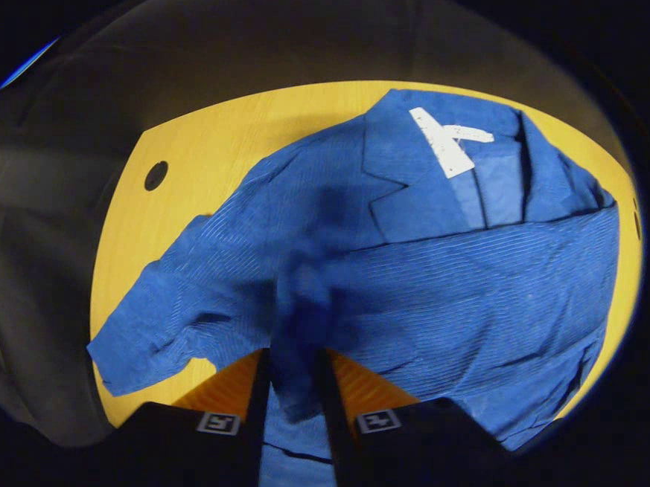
Relative to the camera, the blue garment at (435, 279) sits at a depth of 15.8 cm.
The nearer to the camera, of point (350, 322) and point (224, 285), is point (350, 322).
Of point (366, 230) and point (123, 337), the one nearer the lens is point (366, 230).
